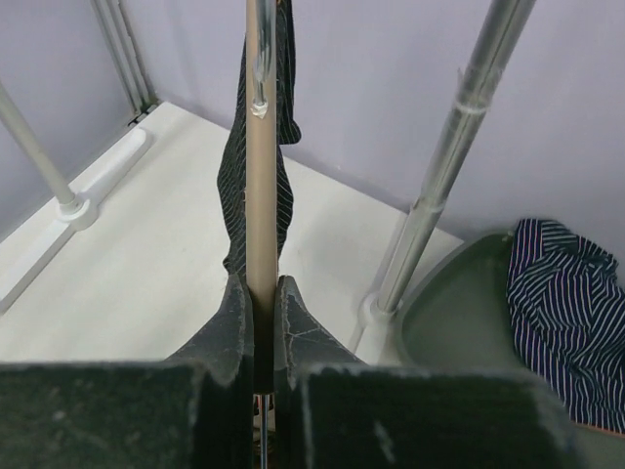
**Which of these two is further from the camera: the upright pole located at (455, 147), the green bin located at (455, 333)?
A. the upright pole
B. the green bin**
B. the green bin

